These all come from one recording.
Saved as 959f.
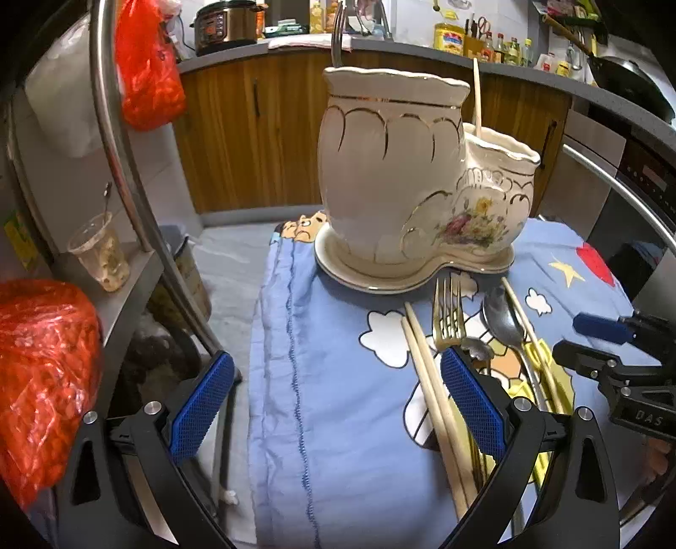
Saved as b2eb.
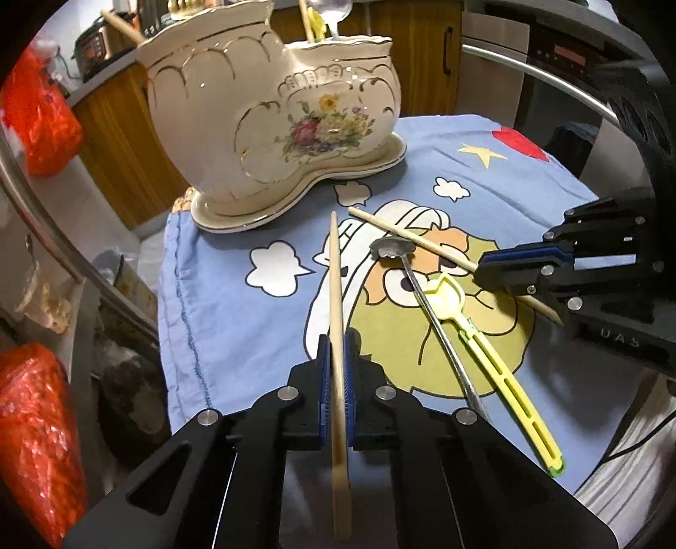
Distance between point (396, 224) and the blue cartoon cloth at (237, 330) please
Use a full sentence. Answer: A straight line from point (396, 224) to the blue cartoon cloth at (237, 330) would be 12.4 cm long.
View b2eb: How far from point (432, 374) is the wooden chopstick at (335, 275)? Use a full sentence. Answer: The vector from the wooden chopstick at (335, 275) to point (432, 374) has a length of 7.3 cm.
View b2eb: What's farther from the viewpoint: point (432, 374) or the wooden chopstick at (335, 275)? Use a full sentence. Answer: Of point (432, 374) and the wooden chopstick at (335, 275), the more distant from the viewpoint is the wooden chopstick at (335, 275).
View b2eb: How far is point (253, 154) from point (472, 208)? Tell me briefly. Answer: distance from point (253, 154) to point (472, 208) is roughly 16.1 cm
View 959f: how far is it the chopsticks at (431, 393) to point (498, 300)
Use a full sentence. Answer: The distance from the chopsticks at (431, 393) to point (498, 300) is 9.7 cm.
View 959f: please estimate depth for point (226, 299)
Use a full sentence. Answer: Relative to the camera, point (226, 299) sits at a depth of 84.2 cm.
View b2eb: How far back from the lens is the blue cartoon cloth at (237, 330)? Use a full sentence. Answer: The camera is separated from the blue cartoon cloth at (237, 330) by 13.6 cm.
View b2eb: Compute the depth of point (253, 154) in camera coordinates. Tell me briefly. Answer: From the lens, point (253, 154) is about 12.6 cm away.
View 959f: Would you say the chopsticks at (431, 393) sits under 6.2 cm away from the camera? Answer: no
